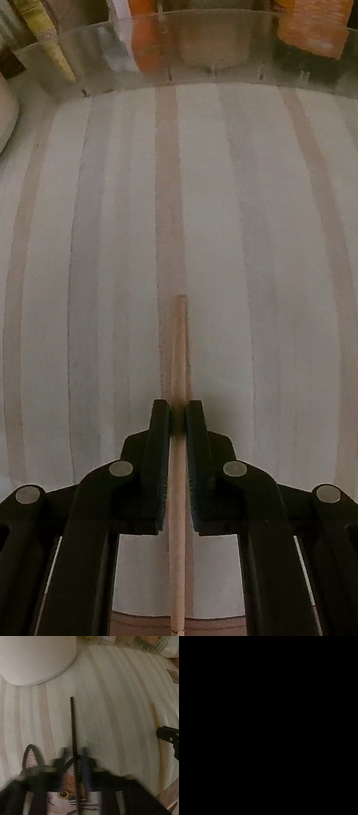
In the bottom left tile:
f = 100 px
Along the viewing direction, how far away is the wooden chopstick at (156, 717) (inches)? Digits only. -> 6.1
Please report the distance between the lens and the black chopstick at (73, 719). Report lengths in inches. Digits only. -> 5.4
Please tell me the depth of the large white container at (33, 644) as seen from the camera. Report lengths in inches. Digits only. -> 2.7
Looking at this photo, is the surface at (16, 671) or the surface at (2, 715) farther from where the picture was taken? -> surface at (2, 715)
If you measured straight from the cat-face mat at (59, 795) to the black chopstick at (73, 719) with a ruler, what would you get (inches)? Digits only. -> 4.4
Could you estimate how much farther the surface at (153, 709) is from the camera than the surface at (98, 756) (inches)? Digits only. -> 1.0
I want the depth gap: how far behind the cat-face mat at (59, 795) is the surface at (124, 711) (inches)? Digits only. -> 1.3
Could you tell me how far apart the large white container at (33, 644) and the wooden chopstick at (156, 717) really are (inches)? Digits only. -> 8.3
